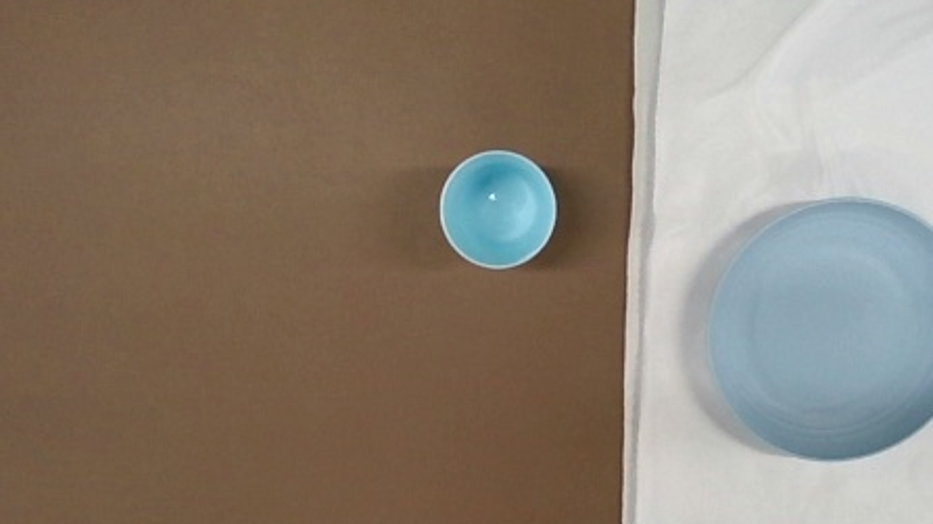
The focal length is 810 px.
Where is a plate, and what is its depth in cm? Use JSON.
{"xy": [840, 326], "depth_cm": 61.4}
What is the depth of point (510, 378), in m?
0.636
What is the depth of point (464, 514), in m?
0.654
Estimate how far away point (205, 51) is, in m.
0.599
